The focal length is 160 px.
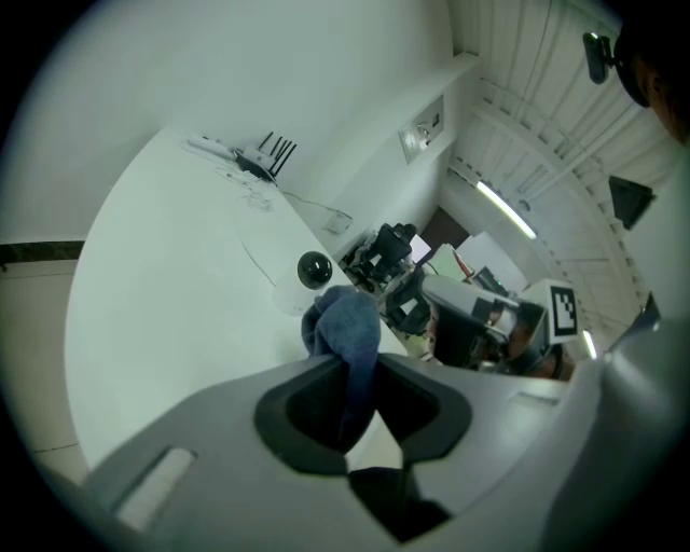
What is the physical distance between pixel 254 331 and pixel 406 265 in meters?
2.088

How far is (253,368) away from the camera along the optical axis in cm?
17.7

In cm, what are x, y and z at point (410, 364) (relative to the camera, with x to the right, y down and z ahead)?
(3.4, 5.2, 8.4)

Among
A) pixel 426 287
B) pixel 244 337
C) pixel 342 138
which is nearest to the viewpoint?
pixel 426 287

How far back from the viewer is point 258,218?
0.416 metres

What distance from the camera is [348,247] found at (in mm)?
2050

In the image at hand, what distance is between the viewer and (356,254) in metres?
2.266

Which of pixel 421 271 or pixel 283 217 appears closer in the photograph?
pixel 283 217

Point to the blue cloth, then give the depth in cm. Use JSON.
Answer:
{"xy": [348, 322], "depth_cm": 10.8}

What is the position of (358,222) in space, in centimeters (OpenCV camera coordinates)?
(8.6, -55.9, 171.1)

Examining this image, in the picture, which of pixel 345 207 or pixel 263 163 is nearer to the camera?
pixel 263 163

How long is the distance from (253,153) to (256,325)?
0.787 m

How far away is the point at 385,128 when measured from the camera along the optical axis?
0.954m

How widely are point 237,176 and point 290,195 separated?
514 mm

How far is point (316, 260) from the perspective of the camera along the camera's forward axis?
25.5cm

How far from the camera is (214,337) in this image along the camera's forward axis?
0.537ft

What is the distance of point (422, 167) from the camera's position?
1583 mm

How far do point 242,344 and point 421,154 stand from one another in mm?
1965
